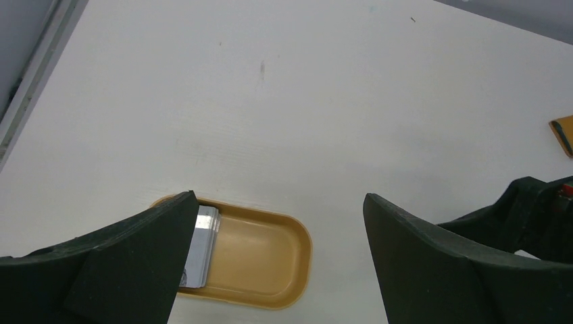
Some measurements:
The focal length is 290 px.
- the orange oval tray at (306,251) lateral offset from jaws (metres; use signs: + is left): -0.024
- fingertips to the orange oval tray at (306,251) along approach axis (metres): 0.064
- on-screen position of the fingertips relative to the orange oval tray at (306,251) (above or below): above
